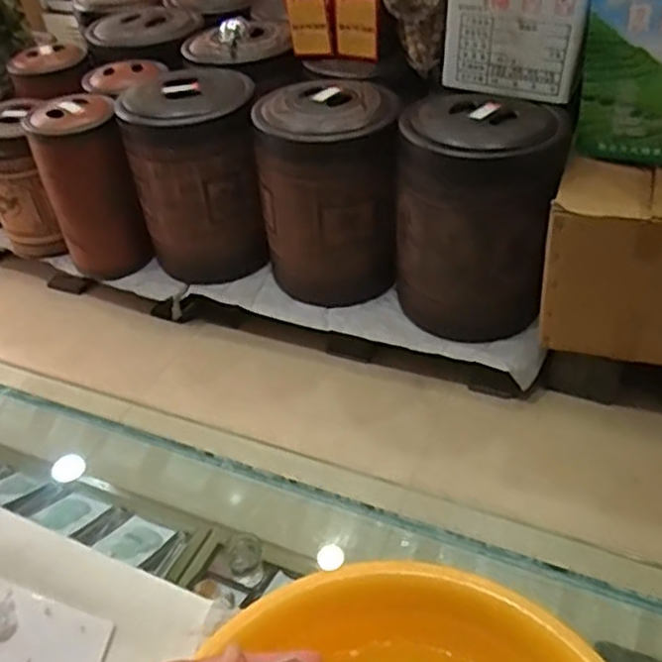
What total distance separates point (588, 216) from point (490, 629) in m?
1.15

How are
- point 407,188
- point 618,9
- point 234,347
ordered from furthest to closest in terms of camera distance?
point 234,347, point 407,188, point 618,9

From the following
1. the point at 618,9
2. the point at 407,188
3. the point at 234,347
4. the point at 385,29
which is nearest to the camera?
the point at 618,9

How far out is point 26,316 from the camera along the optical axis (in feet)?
7.83

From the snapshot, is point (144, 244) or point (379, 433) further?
point (144, 244)

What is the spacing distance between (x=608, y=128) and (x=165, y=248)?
128.5cm

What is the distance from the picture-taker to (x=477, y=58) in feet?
5.56

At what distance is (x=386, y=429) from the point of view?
1.84 metres

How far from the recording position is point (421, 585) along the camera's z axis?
1.480 ft

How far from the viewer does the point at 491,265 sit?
64.58 inches

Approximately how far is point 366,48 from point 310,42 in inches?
6.49

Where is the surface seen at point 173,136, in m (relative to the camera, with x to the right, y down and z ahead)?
(-0.410, -0.509, 1.816)

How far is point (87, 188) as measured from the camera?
81.98 inches

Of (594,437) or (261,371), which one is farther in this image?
(261,371)

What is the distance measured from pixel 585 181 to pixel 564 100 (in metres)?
0.23

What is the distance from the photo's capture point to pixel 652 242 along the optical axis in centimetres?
142.9

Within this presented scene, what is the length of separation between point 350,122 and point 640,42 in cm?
66.5

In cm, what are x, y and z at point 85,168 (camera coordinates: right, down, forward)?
(-71.0, -46.9, 201.3)

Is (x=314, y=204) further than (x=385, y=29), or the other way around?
(x=385, y=29)

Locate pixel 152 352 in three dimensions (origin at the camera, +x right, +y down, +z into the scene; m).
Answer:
(-0.560, 0.067, 2.176)

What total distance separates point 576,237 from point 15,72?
6.017 ft

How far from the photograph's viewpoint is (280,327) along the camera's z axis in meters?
2.10

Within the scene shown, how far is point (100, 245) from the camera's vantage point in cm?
223.4
